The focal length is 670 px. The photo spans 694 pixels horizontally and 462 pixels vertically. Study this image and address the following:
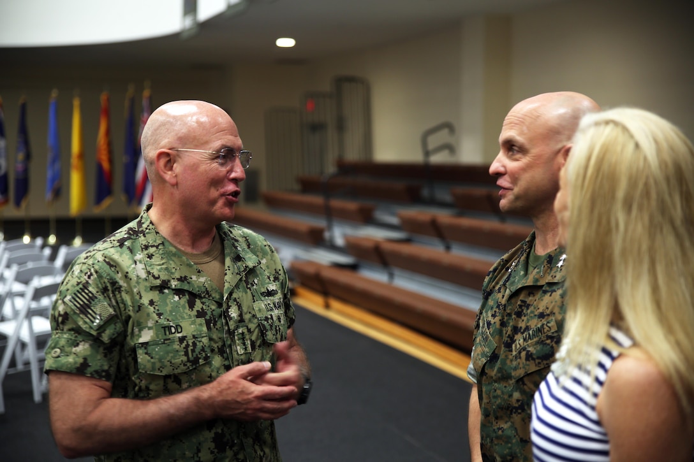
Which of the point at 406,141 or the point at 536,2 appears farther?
the point at 406,141

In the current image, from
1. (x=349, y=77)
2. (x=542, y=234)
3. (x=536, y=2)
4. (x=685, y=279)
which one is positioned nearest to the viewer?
(x=685, y=279)

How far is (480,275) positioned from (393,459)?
218 centimetres

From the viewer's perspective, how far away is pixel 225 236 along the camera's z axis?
182 cm

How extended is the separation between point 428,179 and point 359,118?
3438 mm

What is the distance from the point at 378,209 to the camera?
9539 mm

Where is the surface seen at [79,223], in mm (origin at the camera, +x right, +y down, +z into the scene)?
(-5971, -171, 15023)

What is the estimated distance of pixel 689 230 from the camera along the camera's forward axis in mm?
1058

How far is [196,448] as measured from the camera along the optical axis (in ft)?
5.20

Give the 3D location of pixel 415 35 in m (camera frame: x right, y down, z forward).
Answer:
(1.01, -2.89, 9.92)

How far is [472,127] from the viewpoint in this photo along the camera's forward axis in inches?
340

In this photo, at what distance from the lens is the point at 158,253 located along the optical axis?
1653 mm

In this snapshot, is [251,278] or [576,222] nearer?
[576,222]

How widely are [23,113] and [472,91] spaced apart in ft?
23.8

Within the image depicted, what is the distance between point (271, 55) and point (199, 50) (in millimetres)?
1092

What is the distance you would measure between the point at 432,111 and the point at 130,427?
911cm

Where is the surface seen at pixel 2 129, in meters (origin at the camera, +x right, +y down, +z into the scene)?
(-5.53, -1.63, 10.80)

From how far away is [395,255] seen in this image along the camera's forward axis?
680 cm

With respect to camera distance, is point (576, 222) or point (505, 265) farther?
point (505, 265)

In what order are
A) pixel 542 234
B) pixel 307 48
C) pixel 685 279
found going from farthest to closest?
pixel 307 48, pixel 542 234, pixel 685 279

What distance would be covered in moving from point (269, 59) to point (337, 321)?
6.40 m

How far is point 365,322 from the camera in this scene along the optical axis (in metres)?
6.45

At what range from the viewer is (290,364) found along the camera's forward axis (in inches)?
66.0
